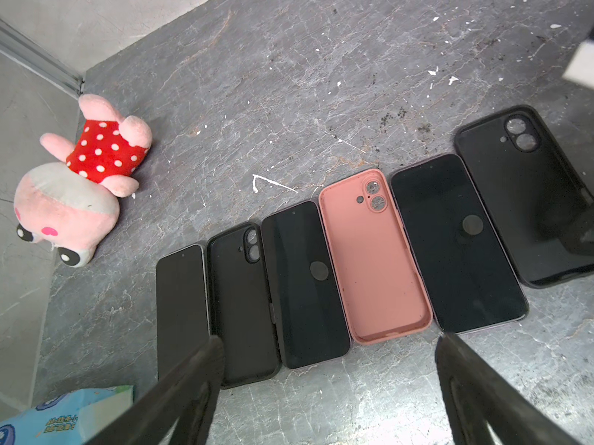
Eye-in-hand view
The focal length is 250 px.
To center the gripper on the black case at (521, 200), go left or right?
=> right
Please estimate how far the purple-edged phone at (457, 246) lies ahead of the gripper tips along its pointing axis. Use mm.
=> 130 mm
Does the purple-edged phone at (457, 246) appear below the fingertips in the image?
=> no
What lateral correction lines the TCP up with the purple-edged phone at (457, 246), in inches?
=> 4.7 in to the right
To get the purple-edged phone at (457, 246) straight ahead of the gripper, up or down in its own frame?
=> down
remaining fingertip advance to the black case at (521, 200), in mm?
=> 145 mm
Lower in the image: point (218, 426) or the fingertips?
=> point (218, 426)
